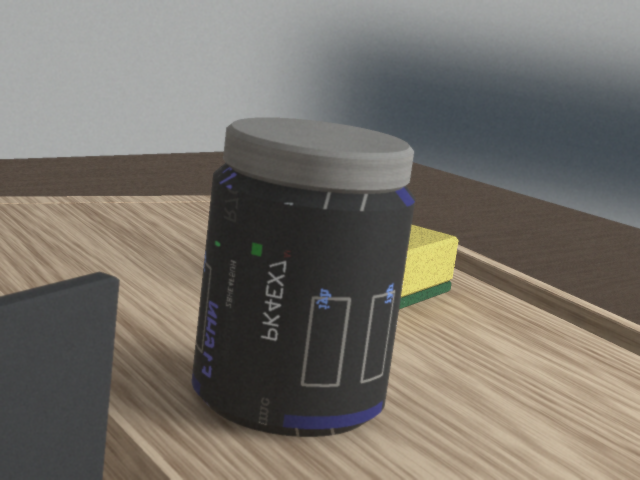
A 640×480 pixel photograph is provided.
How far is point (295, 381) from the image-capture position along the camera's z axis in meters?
0.43

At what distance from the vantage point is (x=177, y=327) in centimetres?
54.1

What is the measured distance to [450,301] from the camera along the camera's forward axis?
639mm

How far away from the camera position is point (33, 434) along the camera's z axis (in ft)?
1.06

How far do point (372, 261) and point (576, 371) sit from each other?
6.79 inches

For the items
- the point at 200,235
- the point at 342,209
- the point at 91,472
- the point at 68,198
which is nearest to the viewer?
the point at 91,472

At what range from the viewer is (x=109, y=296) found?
0.34m

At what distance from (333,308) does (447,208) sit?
5175mm

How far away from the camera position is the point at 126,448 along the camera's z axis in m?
0.42

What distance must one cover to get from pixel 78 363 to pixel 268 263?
101 mm

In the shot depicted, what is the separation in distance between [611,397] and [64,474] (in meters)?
0.27

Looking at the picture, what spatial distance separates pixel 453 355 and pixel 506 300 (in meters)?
0.11

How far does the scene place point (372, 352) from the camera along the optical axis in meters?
0.44

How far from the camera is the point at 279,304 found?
1.377 feet

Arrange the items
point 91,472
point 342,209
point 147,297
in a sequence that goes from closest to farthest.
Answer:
point 91,472, point 342,209, point 147,297

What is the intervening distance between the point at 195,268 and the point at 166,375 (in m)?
0.16

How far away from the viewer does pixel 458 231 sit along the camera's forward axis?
5.11 meters

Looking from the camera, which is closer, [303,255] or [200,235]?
[303,255]

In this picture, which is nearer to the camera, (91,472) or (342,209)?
(91,472)

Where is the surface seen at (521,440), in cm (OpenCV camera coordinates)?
(8.0, 7.9, 46.2)

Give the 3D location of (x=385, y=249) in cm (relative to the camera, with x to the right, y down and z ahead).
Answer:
(2.4, 0.3, 42.6)

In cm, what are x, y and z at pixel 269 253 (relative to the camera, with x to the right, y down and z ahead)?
(-1.8, 0.5, 41.7)
